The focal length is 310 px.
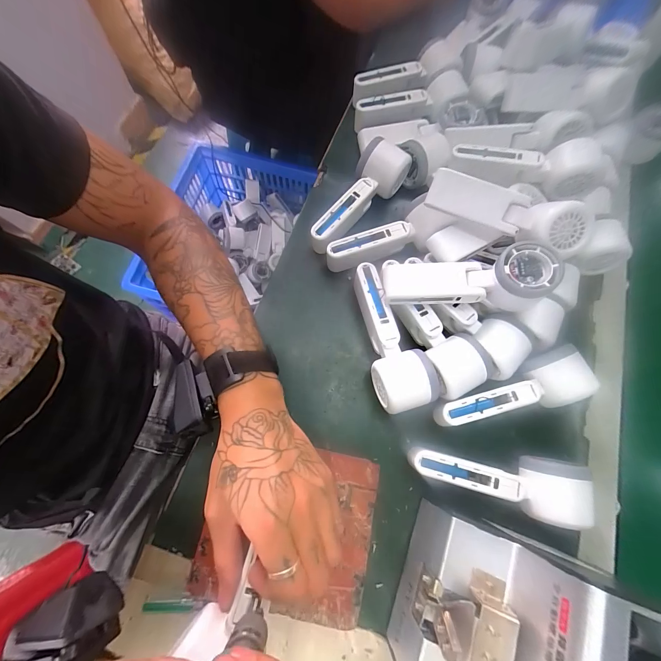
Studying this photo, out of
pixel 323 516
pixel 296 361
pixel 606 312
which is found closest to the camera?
pixel 323 516

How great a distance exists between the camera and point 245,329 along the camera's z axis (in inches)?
11.44

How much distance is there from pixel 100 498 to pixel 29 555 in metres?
0.817

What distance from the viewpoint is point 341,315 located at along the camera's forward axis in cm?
37.0

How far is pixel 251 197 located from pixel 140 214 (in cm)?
62.3

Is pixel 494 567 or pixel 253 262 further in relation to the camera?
pixel 253 262

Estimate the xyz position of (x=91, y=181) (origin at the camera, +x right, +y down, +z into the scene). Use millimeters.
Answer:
(-196, -122, 251)

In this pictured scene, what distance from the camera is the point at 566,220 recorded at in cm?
30.4

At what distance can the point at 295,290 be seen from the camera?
377mm

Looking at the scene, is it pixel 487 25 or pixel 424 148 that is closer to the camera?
pixel 424 148

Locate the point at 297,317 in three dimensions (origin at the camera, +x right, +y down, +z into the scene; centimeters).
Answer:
(-3.9, -1.5, 36.4)

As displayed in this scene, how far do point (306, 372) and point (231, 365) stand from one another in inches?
4.09

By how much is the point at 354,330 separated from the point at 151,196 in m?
0.249

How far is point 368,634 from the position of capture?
0.922ft

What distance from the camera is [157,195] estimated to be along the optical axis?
295mm

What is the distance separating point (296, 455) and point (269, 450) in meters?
0.023

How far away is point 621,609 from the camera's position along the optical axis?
0.174 m

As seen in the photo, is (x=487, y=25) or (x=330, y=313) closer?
(x=330, y=313)

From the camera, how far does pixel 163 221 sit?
0.302 m

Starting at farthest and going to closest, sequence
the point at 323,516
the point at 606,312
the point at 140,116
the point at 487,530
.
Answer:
the point at 140,116 → the point at 606,312 → the point at 487,530 → the point at 323,516

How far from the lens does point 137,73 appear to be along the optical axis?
1.164 meters

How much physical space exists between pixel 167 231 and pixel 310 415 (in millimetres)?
239

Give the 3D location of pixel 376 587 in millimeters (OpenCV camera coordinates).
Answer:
(44, 245, 292)
